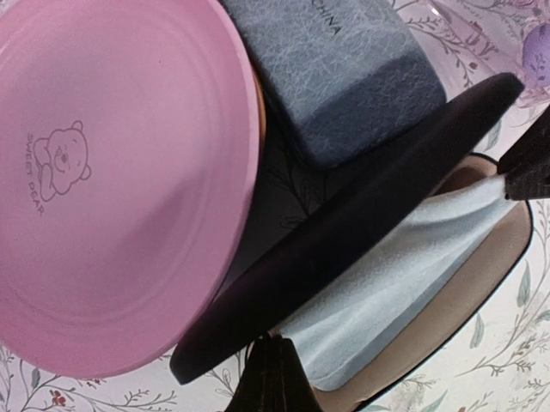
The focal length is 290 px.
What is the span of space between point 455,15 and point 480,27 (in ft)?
0.07

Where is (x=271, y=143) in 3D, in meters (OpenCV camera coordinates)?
(-0.001, -0.027, 0.133)

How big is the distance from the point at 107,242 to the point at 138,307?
1.26 inches

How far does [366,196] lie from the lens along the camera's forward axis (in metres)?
0.07

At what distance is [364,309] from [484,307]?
0.332 ft

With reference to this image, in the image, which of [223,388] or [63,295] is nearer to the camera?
[63,295]

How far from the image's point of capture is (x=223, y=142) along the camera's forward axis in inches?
4.19

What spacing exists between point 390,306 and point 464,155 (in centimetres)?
6.6

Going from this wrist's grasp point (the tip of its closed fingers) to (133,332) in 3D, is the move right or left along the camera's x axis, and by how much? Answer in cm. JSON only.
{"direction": "left", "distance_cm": 5.8}

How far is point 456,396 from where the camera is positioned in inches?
5.40

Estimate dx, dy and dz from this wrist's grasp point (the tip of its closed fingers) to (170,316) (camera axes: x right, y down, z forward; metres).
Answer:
(-0.039, -0.008, 0.008)

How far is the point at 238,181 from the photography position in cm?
9.5

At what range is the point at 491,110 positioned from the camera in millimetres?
63

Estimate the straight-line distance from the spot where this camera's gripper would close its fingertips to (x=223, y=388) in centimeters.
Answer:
7.1

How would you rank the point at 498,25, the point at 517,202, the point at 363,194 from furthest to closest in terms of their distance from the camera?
the point at 498,25 → the point at 517,202 → the point at 363,194

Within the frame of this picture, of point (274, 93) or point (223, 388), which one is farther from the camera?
point (223, 388)

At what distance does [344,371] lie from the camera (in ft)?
0.35

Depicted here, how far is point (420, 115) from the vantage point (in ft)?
0.33

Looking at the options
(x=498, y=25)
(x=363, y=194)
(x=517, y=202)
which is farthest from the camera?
(x=498, y=25)

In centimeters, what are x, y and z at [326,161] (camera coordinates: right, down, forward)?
(1.9, -1.4, 10.1)

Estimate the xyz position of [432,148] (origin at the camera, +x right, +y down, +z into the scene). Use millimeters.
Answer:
(40, -13, 64)

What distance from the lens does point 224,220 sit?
9.8cm

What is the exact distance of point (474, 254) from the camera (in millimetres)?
102

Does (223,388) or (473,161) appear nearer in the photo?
(473,161)

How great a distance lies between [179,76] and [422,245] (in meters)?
0.12

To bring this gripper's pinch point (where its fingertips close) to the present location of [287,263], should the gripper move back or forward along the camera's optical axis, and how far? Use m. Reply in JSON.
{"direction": "back", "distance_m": 0.026}

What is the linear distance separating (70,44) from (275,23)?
10.7 cm
